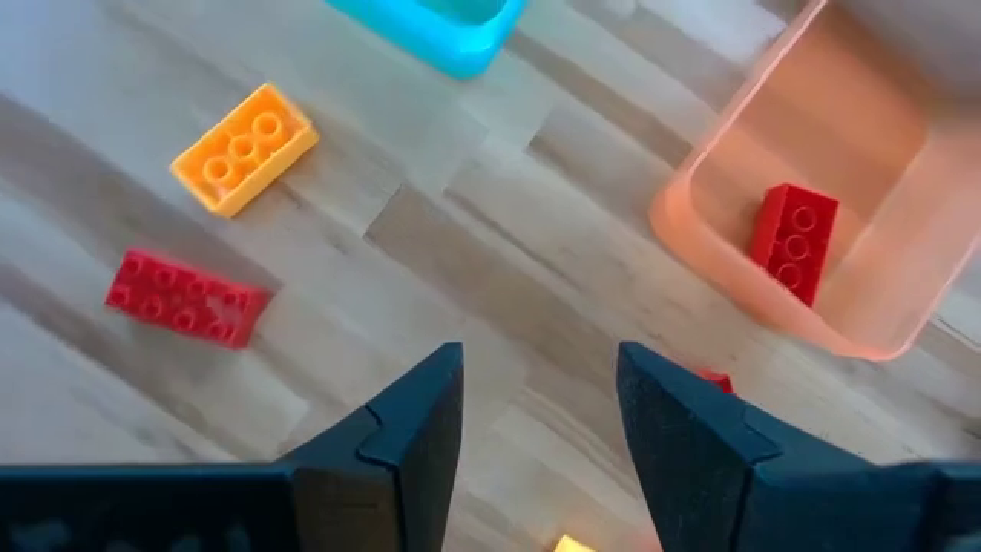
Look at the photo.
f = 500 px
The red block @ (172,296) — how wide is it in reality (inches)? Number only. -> 1.2
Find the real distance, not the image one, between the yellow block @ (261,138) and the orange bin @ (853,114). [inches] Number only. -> 13.3
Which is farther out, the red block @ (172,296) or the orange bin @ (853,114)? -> orange bin
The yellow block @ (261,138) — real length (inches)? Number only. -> 2.6
